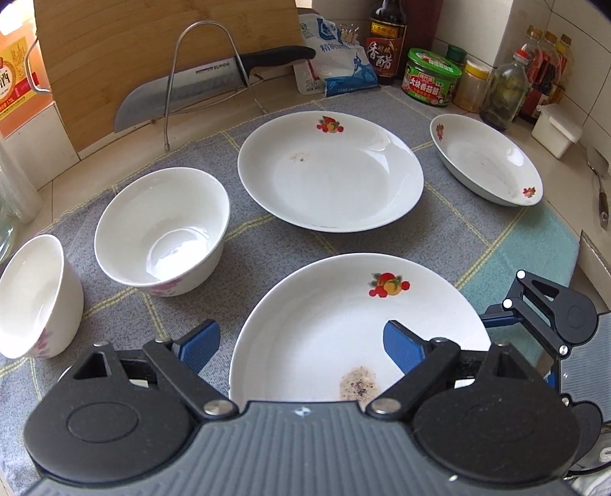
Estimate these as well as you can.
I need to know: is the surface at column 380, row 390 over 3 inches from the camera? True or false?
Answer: True.
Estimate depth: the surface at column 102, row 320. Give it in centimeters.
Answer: 19.3 centimeters.
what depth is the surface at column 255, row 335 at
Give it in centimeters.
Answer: 17.3 centimeters.
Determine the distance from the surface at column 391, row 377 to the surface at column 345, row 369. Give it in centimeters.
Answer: 3.5 centimeters.
